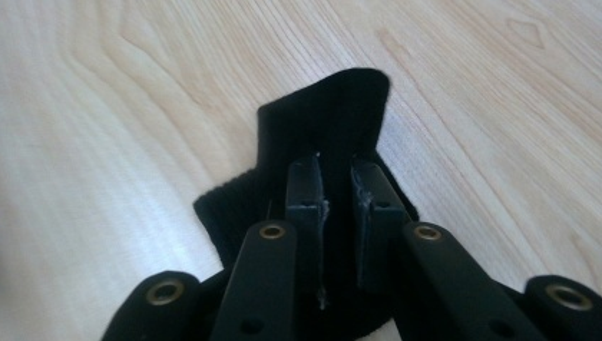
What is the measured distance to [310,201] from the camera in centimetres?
7.8

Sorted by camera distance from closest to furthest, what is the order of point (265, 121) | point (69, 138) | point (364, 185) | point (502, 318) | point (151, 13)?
point (502, 318), point (364, 185), point (265, 121), point (69, 138), point (151, 13)

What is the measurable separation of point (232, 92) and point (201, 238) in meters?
0.07

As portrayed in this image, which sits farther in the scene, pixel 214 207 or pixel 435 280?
pixel 214 207

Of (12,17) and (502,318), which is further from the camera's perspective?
(12,17)

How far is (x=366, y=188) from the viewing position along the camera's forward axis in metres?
0.08

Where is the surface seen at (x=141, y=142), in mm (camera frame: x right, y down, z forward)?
(-70, -12, 136)

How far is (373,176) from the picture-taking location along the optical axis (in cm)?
8.9

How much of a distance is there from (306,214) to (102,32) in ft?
0.50

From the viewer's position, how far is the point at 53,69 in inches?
5.91

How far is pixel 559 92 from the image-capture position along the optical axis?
13.8 cm

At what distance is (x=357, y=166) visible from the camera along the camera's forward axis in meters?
0.10

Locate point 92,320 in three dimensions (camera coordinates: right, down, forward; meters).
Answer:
(-0.076, 0.055, 0.113)

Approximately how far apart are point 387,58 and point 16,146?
0.17 metres

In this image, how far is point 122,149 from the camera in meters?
0.14

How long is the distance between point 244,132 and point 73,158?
75 millimetres

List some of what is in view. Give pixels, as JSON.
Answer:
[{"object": "bunched black sock", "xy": [320, 121]}]

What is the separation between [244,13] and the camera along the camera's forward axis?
0.518 ft
